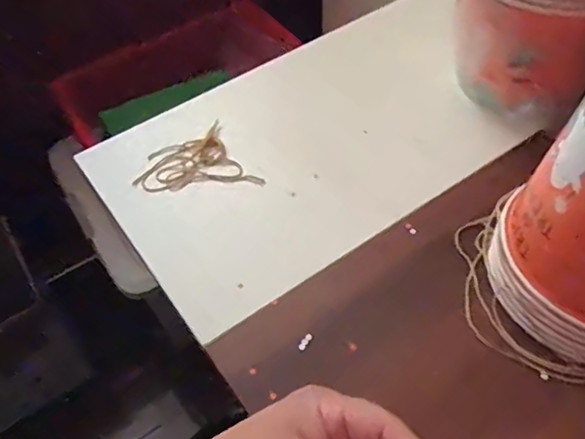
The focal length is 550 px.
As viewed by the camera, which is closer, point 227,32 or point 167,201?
point 167,201

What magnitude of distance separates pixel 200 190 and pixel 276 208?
0.275ft

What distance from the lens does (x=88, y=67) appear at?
3.324 feet

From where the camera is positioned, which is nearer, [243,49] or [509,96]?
[509,96]

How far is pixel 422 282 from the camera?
0.493 meters

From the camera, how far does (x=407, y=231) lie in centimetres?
53.1

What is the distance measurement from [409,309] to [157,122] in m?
0.343

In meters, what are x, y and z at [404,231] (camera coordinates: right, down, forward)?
(0.106, 0.012, 0.531)

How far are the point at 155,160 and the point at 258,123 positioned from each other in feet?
0.401

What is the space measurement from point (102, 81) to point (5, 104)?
0.218 m

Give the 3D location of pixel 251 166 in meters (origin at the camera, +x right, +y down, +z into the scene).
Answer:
(-0.044, -0.057, 0.589)

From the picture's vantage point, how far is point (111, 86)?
1.080 metres

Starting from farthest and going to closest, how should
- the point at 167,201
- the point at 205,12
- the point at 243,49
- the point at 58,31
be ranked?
the point at 243,49, the point at 205,12, the point at 58,31, the point at 167,201

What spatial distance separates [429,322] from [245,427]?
9.96 inches

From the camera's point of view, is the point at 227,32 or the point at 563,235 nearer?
the point at 563,235

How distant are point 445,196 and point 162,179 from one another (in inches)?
11.45

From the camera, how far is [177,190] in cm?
57.4

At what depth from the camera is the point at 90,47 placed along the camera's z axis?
39.33 inches

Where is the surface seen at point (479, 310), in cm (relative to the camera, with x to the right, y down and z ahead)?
(15.7, 7.7, 47.7)

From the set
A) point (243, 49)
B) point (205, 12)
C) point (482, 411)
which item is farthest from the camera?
point (243, 49)

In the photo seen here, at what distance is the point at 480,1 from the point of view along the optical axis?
55.8 centimetres

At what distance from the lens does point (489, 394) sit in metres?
0.446

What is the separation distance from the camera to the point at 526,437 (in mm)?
442
